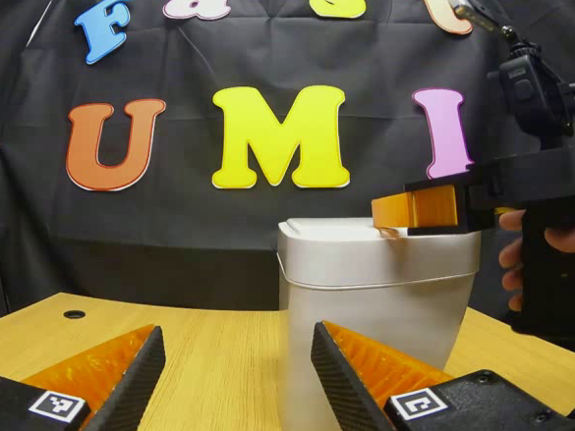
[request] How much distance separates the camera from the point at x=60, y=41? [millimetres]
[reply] About 721 millimetres
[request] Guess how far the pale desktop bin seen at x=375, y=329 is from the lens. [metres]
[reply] About 0.261 metres
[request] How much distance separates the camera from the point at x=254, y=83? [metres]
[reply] About 0.825 metres
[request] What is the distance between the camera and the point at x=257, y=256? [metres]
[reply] About 0.802 metres
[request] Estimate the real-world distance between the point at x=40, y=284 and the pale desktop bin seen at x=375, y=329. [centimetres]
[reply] About 97.7 centimetres
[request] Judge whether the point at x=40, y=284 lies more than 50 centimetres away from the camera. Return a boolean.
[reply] True
